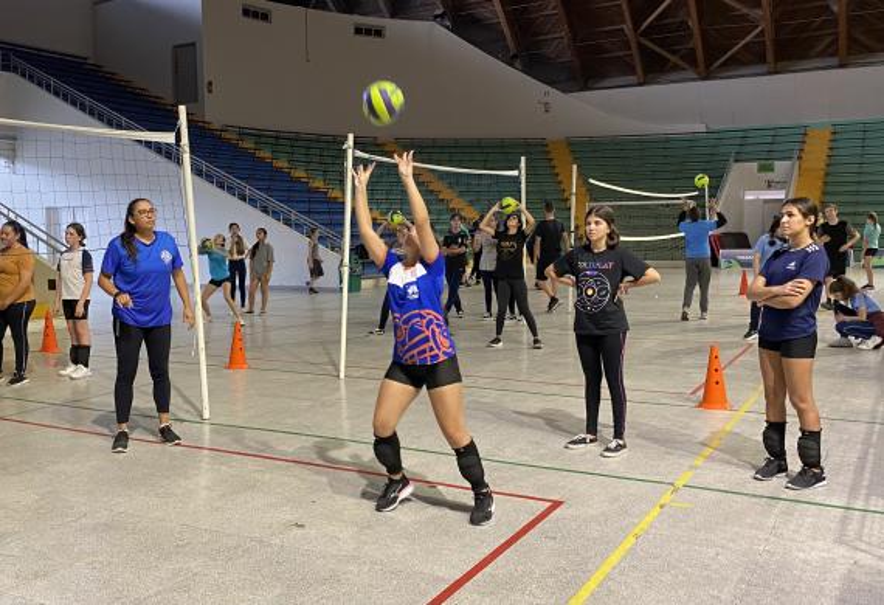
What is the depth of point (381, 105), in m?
5.055
